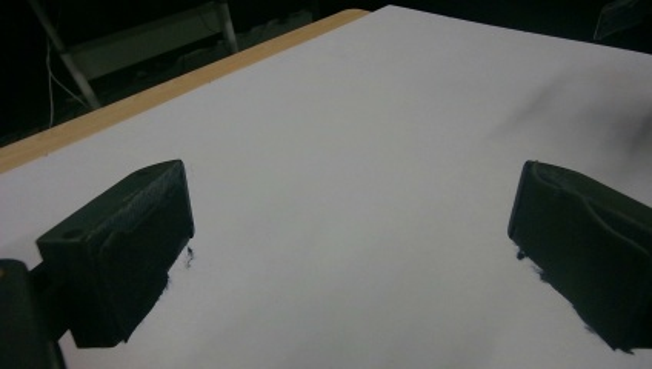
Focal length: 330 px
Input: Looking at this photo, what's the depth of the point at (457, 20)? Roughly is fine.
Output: 578 mm
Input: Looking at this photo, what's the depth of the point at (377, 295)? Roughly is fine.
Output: 218 mm
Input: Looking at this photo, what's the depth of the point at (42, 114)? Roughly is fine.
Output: 1555 mm
